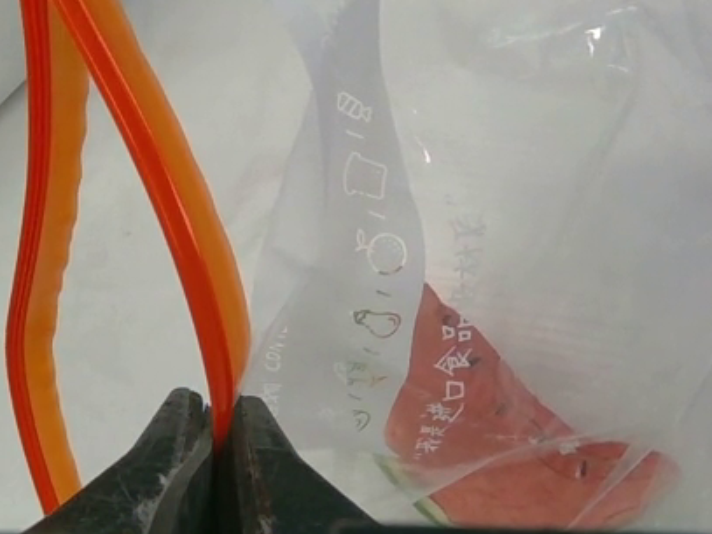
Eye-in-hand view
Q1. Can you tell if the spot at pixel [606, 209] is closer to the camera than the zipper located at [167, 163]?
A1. No

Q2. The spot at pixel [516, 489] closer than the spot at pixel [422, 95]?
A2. Yes

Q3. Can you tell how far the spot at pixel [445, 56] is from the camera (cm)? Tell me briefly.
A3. The distance between the lens and the spot at pixel [445, 56] is 38.7 cm.

